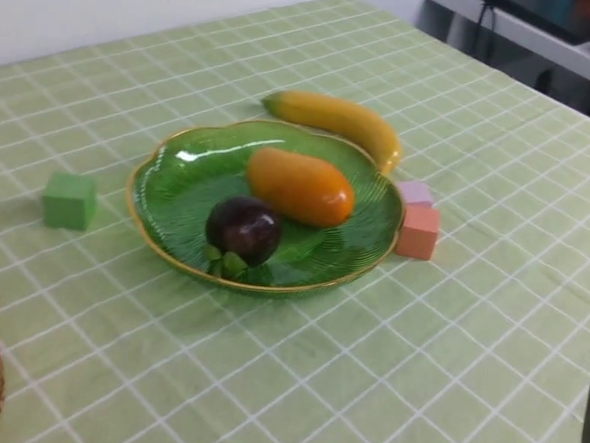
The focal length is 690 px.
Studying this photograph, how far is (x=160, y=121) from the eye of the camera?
2.656 ft

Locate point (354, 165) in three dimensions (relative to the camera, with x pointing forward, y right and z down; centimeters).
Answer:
(70.0, 6.1, -5.7)

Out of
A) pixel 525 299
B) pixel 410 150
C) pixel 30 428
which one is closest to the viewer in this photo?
pixel 30 428

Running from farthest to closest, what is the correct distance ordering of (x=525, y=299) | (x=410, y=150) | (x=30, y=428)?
(x=410, y=150)
(x=525, y=299)
(x=30, y=428)

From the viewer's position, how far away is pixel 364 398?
0.543 metres

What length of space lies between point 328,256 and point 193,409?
0.626 feet

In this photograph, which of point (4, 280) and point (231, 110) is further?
point (231, 110)

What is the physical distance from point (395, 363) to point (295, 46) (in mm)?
578

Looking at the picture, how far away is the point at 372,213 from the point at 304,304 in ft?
0.384

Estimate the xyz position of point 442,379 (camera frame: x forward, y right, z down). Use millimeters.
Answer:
(566, 123, 133)

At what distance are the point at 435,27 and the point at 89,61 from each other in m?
0.772

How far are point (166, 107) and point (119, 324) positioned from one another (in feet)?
1.118

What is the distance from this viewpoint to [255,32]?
40.32 inches

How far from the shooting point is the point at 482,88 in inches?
39.09

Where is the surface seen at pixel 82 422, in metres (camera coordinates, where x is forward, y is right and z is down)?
(0.496, -0.145, 0.139)

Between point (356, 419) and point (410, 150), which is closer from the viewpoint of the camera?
point (356, 419)

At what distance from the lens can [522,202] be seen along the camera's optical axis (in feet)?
2.541

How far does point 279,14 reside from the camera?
1086mm

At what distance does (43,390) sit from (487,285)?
15.66 inches

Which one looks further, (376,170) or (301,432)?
(376,170)

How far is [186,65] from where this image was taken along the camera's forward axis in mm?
919

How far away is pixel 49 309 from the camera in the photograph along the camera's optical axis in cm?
57.5

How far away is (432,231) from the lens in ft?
2.082
